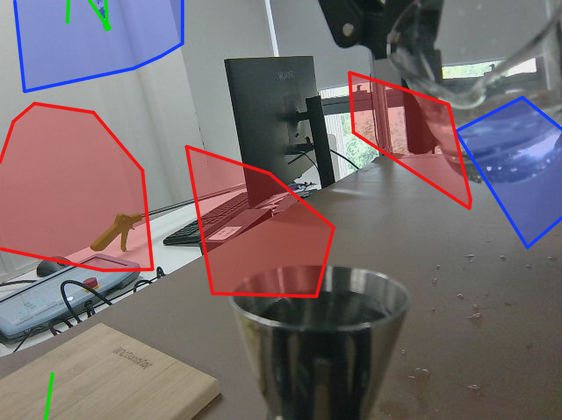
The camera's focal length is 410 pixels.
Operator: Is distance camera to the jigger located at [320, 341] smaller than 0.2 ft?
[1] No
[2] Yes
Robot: [1]
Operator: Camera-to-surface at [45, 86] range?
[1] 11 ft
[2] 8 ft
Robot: [2]
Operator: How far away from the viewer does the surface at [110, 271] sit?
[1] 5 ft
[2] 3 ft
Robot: [2]
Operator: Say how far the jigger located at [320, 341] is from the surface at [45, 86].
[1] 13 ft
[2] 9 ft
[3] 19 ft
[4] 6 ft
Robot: [2]
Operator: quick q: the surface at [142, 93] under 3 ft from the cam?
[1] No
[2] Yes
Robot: [1]
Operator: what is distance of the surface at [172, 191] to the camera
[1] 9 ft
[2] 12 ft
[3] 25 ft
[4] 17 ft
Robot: [1]
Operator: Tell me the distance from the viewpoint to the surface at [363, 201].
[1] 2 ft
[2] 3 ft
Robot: [2]
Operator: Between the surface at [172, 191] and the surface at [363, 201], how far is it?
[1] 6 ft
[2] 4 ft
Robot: [1]
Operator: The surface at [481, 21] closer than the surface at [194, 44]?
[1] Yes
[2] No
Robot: [1]
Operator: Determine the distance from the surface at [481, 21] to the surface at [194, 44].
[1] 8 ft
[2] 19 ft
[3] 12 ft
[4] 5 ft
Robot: [1]
